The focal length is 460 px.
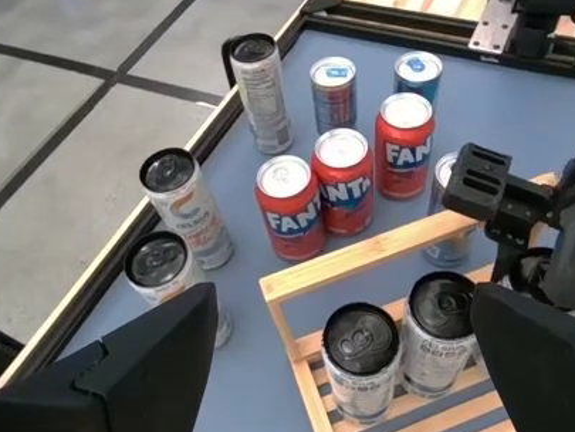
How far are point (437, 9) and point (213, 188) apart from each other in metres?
0.50

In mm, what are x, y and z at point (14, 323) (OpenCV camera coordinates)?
(-824, 325, 1402)

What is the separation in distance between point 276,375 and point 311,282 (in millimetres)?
168

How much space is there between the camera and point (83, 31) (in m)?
2.33

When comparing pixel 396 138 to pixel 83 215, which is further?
pixel 83 215

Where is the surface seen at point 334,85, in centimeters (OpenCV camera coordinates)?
(5.2, -14.2, 50.5)

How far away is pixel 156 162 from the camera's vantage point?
0.45 meters

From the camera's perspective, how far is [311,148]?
63.7 centimetres

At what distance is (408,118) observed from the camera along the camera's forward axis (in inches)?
18.76

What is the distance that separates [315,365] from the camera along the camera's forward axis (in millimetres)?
455

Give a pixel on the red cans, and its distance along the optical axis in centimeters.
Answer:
(342,178), 46.0 centimeters

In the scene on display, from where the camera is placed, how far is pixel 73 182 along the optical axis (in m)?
1.71

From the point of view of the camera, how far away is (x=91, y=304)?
53.0 cm

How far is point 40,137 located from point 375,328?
193.6 cm

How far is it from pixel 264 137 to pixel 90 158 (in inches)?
53.89

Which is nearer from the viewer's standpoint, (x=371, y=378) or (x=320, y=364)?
(x=371, y=378)

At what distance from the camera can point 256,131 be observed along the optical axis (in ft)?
2.01
